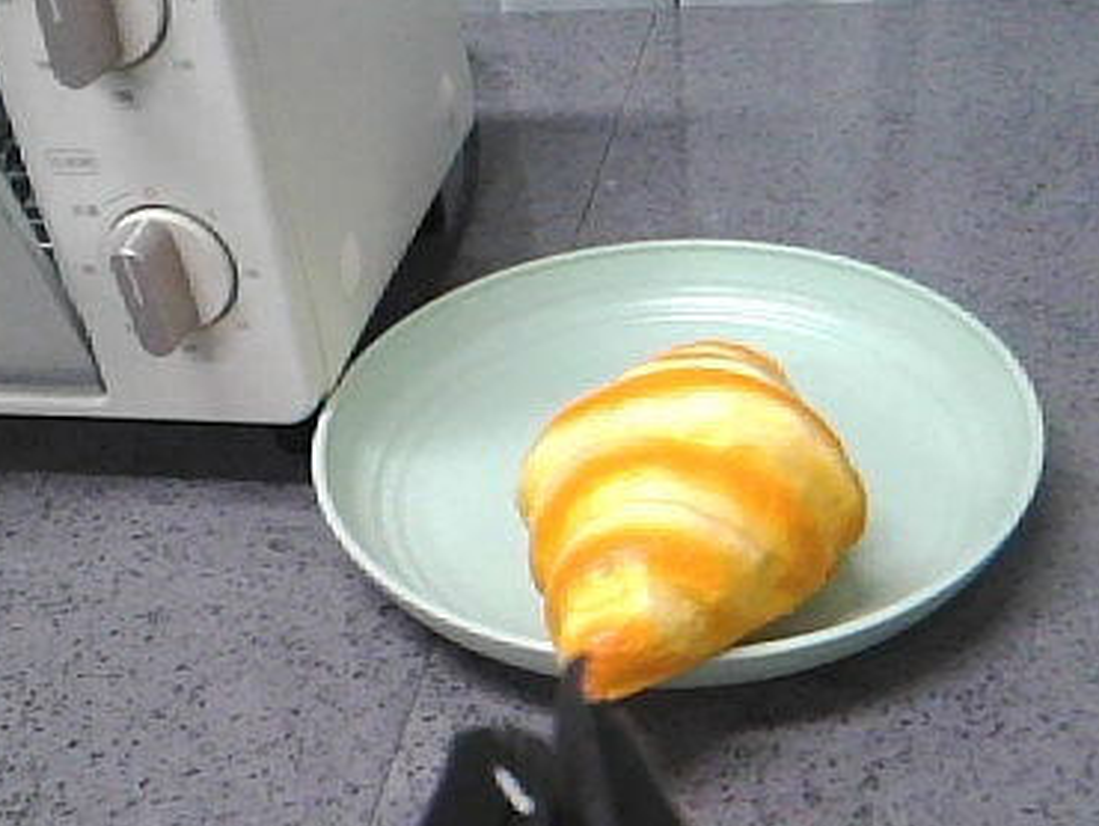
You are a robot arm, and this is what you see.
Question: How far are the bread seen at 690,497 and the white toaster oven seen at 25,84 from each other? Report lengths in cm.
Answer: The distance is about 19.4 cm.

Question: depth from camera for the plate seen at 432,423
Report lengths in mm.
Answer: Approximately 436 mm.

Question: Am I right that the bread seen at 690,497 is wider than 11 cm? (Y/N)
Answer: N.

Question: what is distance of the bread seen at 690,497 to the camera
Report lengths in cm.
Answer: Around 31.7 cm.

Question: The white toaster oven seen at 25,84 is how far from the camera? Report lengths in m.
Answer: Looks like 0.364 m.

